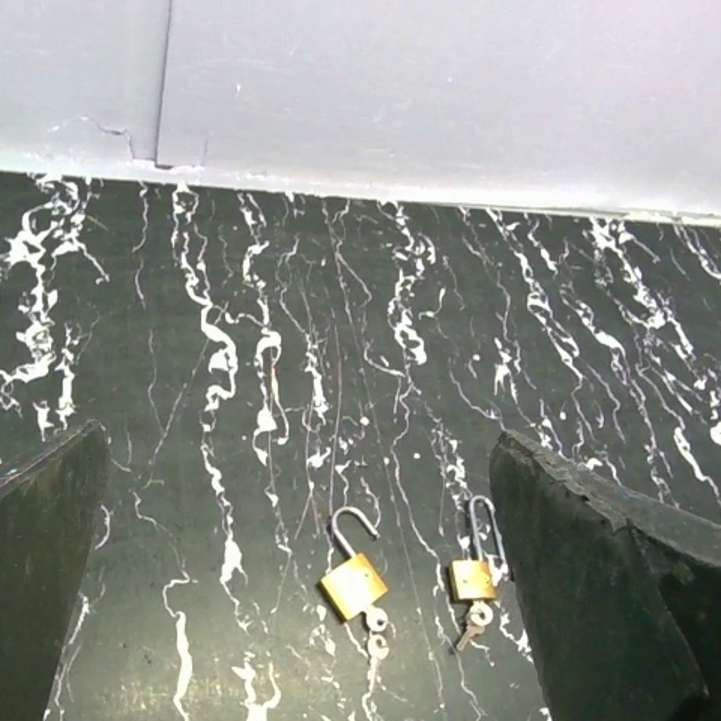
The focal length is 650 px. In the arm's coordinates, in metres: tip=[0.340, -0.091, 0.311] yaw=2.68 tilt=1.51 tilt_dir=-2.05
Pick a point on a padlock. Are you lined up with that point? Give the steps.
Padlock: at (353, 585)
Where the gripper would land, going straight down: (167, 681)
Error right in the picture ≈ 0.112 m
Error up in the picture ≈ 0.061 m
Picture right, in the arm's axes = (cos(yaw), sin(yaw)) = (cos(2.68), sin(2.68)) = (-0.895, 0.445)
Picture up, in the arm's axes = (-sin(yaw), cos(yaw)) = (-0.445, -0.895)
Move = error right × picture right + error up × picture up = 0.112 × (-0.895, 0.445) + 0.061 × (-0.445, -0.895) = (-0.127, -0.005) m
New position = tip + move = (0.340, -0.091) + (-0.127, -0.005) = (0.213, -0.096) m
Length of the move = √((-0.127)² + (-0.005)²) = 0.127 m
Lined up (within 0.02 m)? 0.127 ≥ 0.02, so no
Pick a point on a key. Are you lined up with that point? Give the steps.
Key: at (481, 612)
Where the gripper would land, going straight down: (167, 681)
Error right in the picture ≈ 0.207 m
Error up in the picture ≈ 0.051 m
Picture right, in the arm's axes = (cos(yaw), sin(yaw)) = (cos(2.68), sin(2.68)) = (-0.895, 0.445)
Picture up, in the arm's axes = (-sin(yaw), cos(yaw)) = (-0.445, -0.895)
Move = error right × picture right + error up × picture up = 0.207 × (-0.895, 0.445) + 0.051 × (-0.445, -0.895) = (-0.208, 0.046) m
New position = tip + move = (0.340, -0.091) + (-0.208, 0.046) = (0.132, -0.045) m
Length of the move = √((-0.208)² + 0.046²) = 0.213 m
Lined up (within 0.02 m)? 0.213 ≥ 0.02, so no
